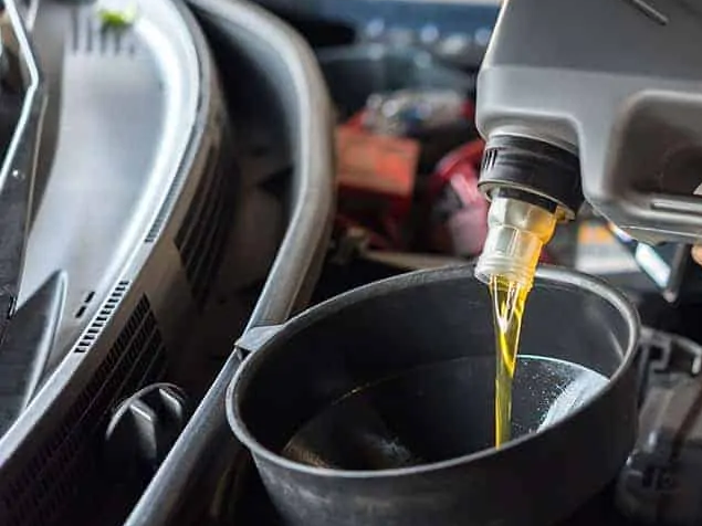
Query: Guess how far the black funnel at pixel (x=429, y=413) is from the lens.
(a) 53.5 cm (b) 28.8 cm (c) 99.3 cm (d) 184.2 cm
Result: (c) 99.3 cm
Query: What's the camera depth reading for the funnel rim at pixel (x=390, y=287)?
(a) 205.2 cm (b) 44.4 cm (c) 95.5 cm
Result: (c) 95.5 cm
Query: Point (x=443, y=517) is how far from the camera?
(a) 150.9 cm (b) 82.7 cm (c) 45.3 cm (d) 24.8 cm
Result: (b) 82.7 cm
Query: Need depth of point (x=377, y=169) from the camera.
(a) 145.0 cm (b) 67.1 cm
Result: (a) 145.0 cm
